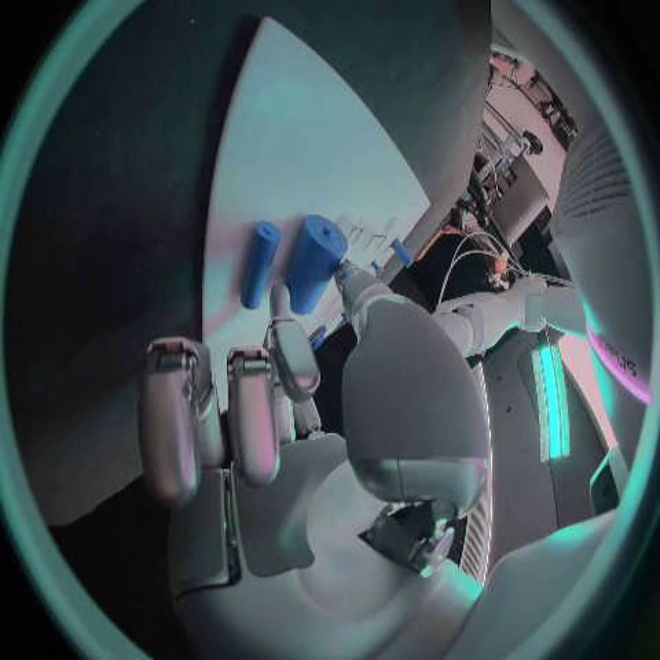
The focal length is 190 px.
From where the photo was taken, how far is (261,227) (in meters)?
0.09

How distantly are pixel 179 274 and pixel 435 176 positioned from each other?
0.33 m

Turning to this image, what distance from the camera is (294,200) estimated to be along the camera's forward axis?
0.10 metres

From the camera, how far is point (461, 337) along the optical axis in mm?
317

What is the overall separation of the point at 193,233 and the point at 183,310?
4.5cm

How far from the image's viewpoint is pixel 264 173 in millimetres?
74

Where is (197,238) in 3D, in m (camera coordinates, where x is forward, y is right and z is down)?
(0.074, -0.063, -0.036)

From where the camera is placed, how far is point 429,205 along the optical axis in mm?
315

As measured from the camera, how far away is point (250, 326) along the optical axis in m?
0.17

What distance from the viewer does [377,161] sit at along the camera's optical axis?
0.12 m

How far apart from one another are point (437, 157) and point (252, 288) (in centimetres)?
26.3

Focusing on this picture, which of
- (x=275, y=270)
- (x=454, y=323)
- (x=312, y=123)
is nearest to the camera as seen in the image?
(x=312, y=123)

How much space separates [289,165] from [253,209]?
0.03 metres

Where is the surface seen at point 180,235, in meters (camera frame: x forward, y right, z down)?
(0.066, -0.067, -0.035)

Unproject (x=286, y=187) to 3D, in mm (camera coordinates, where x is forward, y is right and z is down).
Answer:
(89, -21, -63)

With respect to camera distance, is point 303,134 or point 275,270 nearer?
point 303,134

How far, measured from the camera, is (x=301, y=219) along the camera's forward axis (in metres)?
0.12

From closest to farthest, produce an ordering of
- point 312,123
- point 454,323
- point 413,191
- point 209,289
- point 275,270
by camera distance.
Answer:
point 312,123
point 209,289
point 275,270
point 413,191
point 454,323

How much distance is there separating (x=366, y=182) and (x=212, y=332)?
0.16 m

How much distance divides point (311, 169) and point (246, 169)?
40 millimetres

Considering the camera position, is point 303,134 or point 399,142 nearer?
point 303,134

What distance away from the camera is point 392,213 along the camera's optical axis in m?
0.21

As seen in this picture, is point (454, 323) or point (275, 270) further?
point (454, 323)
